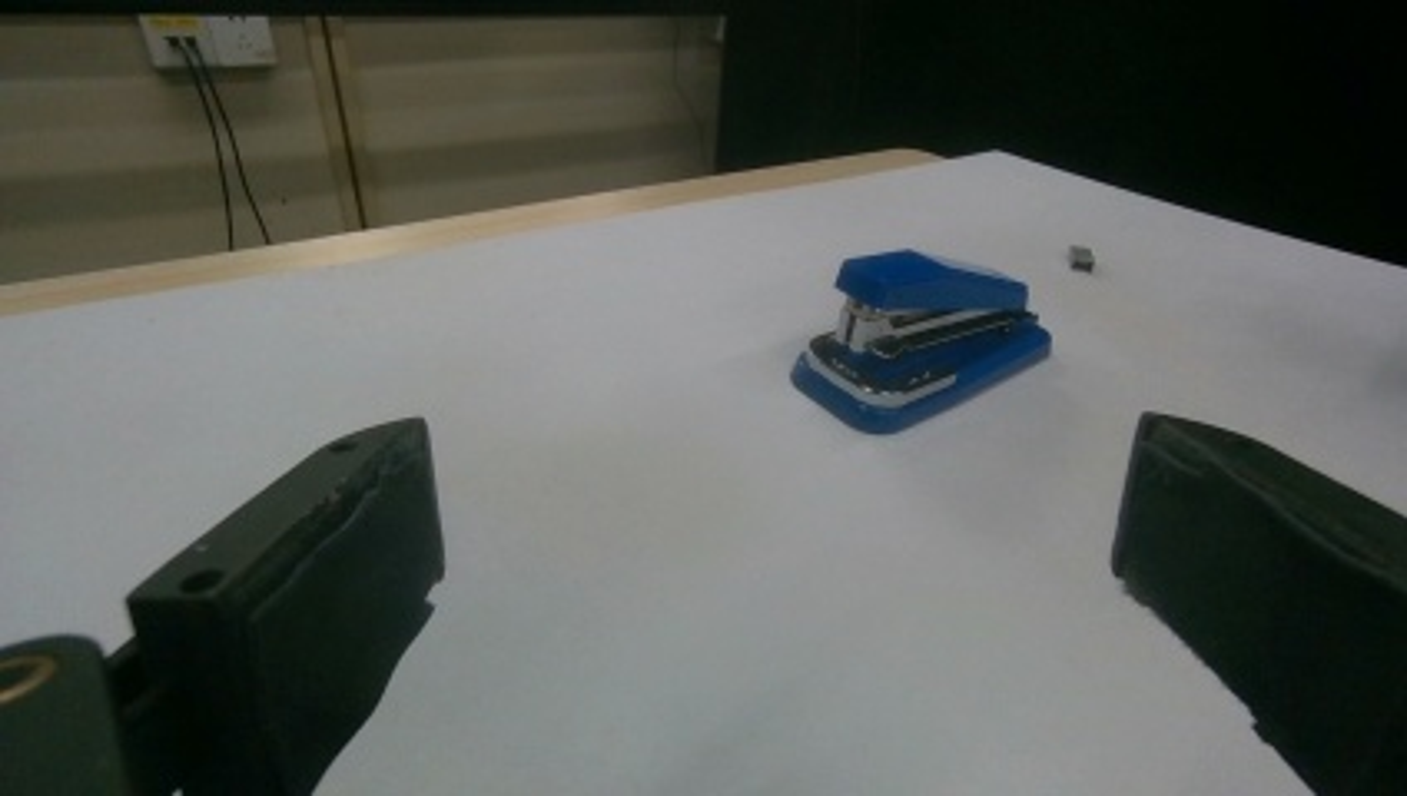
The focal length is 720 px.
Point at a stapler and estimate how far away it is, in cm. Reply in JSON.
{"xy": [934, 336], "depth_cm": 30.9}
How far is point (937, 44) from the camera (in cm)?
111.7
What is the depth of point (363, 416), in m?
0.28
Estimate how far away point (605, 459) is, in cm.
26.6
